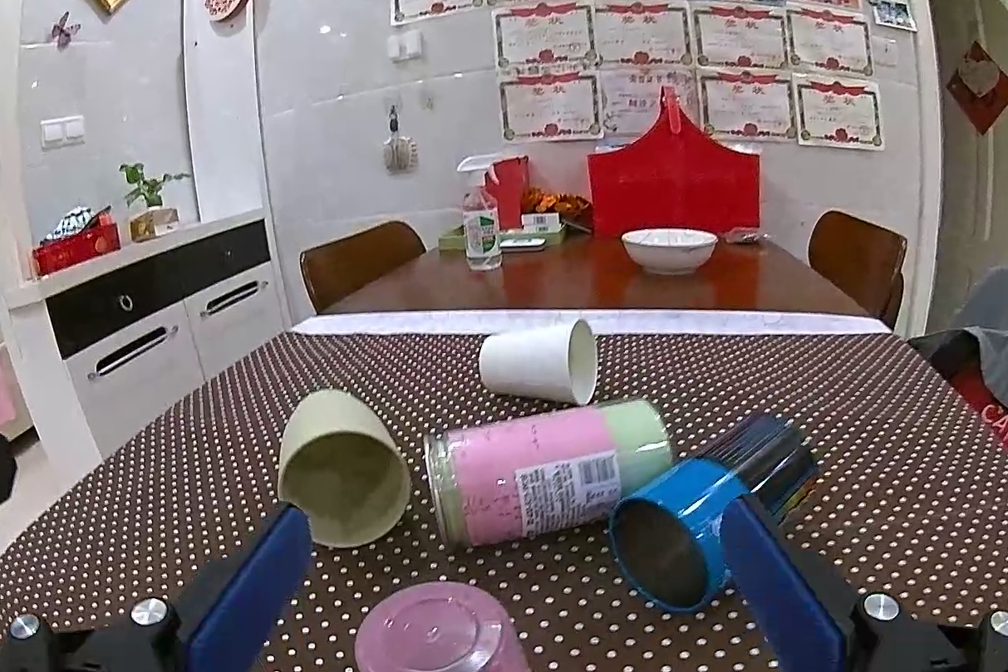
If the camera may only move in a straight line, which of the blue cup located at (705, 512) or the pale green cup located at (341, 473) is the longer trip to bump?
the pale green cup
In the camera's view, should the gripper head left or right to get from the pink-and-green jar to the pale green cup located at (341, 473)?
left
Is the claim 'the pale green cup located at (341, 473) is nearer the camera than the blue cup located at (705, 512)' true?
no
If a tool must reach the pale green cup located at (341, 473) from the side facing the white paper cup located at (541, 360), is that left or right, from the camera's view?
right
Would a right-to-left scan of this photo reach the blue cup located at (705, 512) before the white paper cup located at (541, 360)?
yes
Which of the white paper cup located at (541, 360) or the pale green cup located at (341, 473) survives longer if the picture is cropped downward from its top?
the pale green cup
